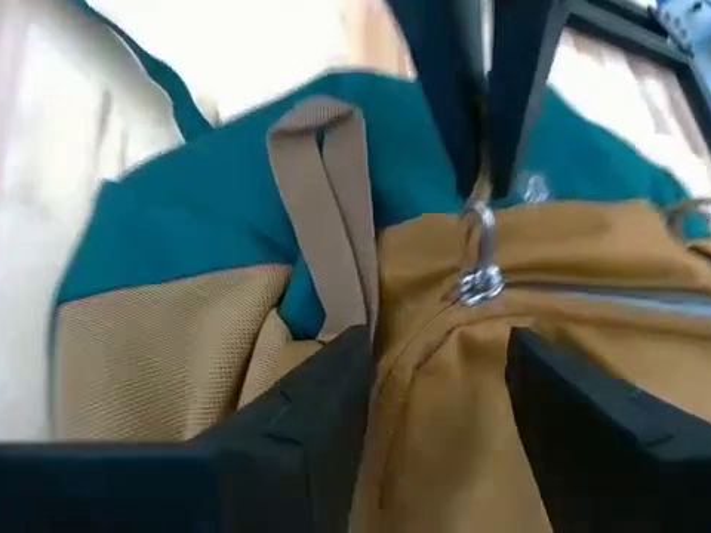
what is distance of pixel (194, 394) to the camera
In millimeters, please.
136 millimeters.
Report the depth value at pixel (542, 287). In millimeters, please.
131 millimeters.
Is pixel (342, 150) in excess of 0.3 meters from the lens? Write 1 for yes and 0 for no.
0
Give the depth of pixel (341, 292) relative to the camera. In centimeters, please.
13.8 centimeters.
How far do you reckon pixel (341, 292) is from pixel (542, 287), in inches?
2.2 inches.
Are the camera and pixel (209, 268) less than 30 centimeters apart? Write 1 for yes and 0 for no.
1
